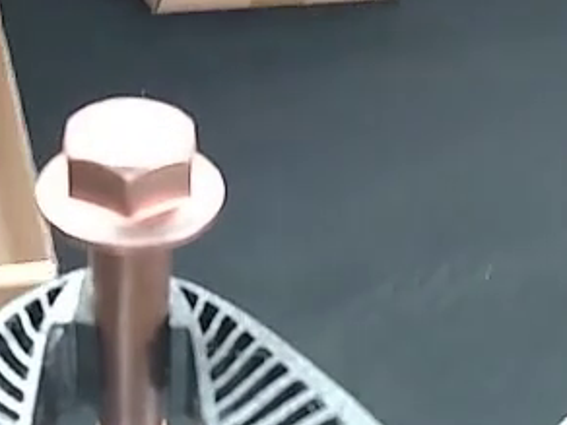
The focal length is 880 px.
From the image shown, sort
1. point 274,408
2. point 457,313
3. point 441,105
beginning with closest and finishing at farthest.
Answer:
1. point 274,408
2. point 457,313
3. point 441,105

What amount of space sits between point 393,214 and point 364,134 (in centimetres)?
5.5

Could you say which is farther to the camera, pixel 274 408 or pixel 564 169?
pixel 564 169

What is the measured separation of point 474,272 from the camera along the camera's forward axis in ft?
1.495

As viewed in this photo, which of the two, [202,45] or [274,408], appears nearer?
[274,408]

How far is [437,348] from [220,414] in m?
0.324

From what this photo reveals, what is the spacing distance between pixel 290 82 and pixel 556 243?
0.557ft

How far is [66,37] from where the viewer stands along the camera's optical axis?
0.423 m

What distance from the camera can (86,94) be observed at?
40.5 cm

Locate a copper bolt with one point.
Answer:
(127, 196)

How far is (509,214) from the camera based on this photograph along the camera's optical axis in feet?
1.641

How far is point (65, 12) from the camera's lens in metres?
0.435

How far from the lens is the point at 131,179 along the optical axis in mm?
96

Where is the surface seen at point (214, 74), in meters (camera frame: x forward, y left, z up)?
(0.461, 0.036, 0.073)

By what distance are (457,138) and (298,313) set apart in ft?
0.629

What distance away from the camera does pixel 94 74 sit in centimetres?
41.6

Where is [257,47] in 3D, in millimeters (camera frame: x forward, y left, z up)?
(493, 15, 93)

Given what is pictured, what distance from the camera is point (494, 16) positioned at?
65.1 cm
